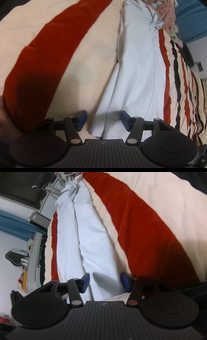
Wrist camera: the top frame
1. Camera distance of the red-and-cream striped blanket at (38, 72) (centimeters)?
13 centimeters
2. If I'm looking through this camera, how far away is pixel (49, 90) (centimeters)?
13 centimeters
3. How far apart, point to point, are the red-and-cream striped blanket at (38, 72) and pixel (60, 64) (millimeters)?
39 millimeters
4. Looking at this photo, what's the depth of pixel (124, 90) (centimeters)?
18 centimeters
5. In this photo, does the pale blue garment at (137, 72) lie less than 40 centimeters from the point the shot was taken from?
yes
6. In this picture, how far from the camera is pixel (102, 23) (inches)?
8 inches
